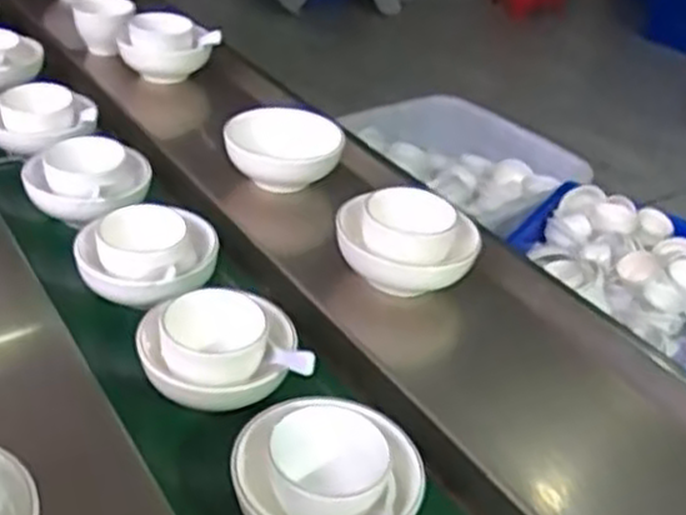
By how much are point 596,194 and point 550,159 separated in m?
0.326

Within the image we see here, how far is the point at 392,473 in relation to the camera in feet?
1.657

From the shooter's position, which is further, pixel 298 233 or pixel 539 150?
pixel 539 150

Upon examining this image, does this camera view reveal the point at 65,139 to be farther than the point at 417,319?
Yes

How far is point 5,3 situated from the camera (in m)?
1.210

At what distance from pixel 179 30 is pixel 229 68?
78 mm

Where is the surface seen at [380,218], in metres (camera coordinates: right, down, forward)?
(0.030, -0.032, 0.681)

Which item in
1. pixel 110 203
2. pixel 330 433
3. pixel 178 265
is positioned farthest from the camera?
pixel 110 203

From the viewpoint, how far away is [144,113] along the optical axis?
1059 mm

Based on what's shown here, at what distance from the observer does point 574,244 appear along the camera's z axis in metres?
1.764

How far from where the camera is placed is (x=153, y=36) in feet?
3.252

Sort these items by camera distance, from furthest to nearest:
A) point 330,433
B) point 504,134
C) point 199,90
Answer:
point 504,134
point 199,90
point 330,433

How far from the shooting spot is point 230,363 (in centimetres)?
58.7

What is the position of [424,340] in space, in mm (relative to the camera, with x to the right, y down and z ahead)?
(67, 69, 704)

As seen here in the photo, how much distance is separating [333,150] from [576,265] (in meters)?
0.915

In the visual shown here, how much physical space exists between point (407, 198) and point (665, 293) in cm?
100.9

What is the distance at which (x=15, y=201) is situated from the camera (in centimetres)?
90.9

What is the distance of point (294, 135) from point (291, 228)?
0.095 m

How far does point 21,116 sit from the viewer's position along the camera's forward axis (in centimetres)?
85.7

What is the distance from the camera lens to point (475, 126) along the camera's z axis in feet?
7.147

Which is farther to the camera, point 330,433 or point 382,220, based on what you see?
point 382,220

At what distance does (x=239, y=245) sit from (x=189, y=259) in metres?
0.140

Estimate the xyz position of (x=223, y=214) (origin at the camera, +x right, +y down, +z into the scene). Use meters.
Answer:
(-0.119, -0.043, 0.827)
